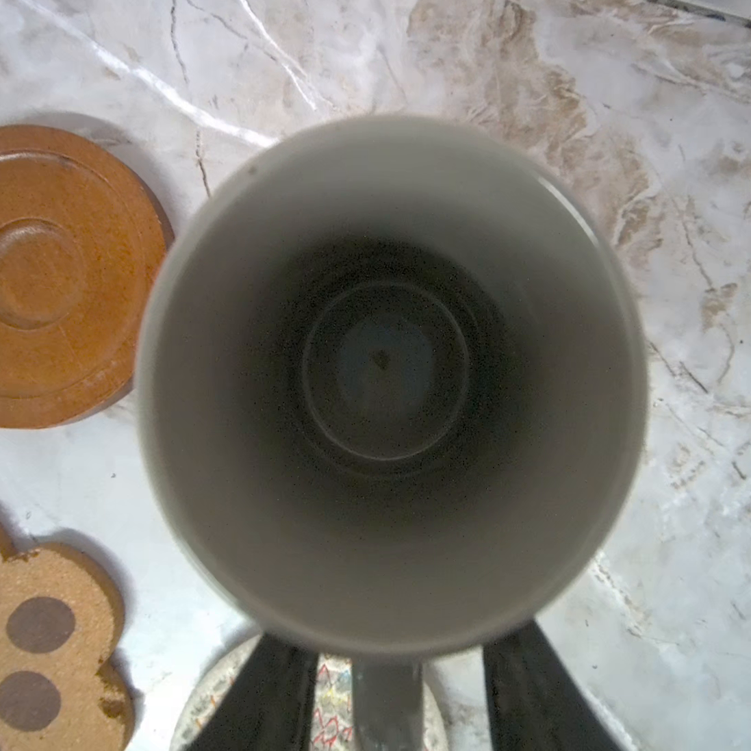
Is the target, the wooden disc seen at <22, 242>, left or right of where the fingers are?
left
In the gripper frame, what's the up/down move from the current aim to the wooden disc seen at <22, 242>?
up by 1.5 inches
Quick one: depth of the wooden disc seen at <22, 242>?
approximately 7.1 inches
